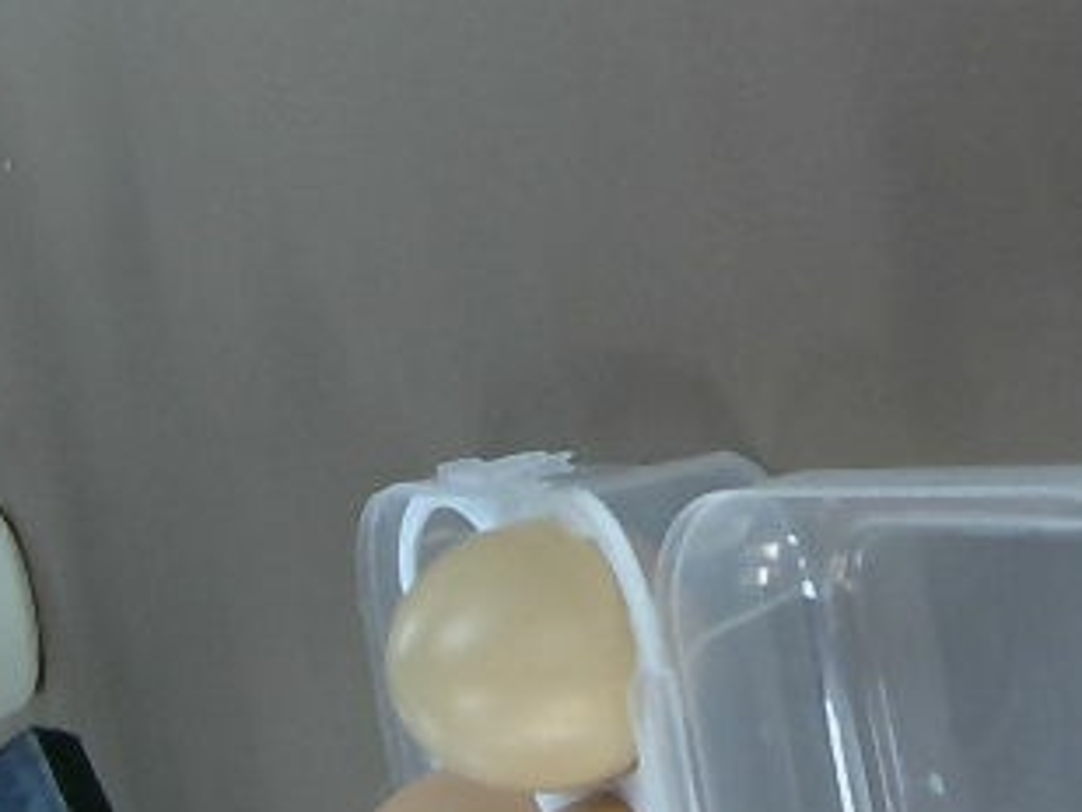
Question: Judging by the image, how wide do you think the egg at (509,635) is?
Answer: Around 39 mm across.

